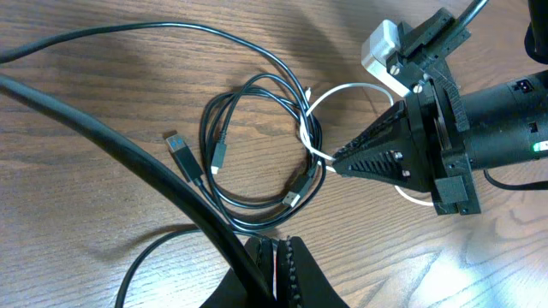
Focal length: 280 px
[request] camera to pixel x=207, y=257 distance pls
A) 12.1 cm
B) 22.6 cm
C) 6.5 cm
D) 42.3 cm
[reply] B
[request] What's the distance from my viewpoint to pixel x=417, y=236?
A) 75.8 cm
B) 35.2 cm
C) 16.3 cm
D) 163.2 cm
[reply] B
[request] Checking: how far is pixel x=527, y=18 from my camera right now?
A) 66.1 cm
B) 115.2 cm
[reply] A
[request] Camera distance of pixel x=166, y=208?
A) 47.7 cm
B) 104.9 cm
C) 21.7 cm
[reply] C
